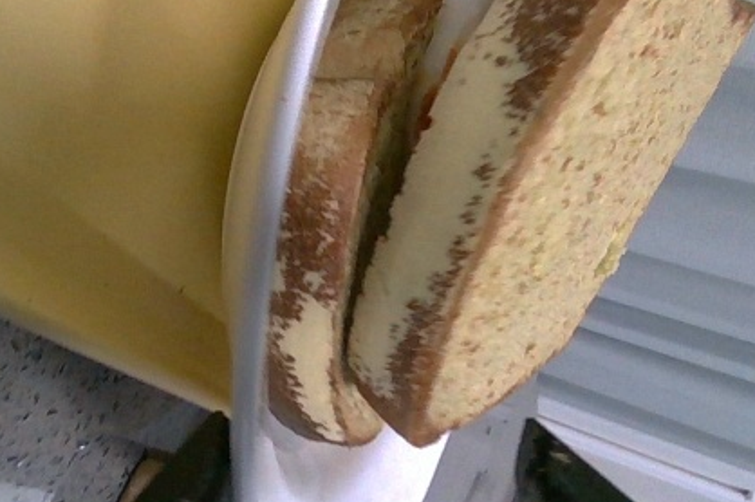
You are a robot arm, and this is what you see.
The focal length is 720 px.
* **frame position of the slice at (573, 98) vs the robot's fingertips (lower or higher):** higher
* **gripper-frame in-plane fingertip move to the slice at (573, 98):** 2.7 cm to the right; 4.3 cm up
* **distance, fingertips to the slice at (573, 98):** 5.4 cm
